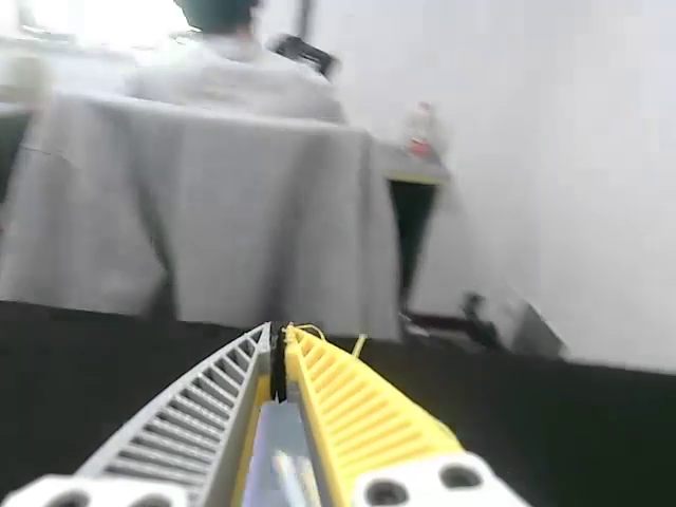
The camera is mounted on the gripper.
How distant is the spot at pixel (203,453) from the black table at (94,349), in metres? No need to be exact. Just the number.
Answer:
0.5
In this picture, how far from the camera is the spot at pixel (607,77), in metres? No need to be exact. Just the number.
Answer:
1.3
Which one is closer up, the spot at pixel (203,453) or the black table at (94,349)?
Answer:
spot at pixel (203,453)
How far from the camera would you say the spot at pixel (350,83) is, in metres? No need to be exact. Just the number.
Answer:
2.0
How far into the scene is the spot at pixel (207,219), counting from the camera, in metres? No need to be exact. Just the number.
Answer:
0.7
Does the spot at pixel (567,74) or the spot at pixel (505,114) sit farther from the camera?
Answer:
spot at pixel (505,114)
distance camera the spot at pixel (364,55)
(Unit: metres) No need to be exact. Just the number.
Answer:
1.9
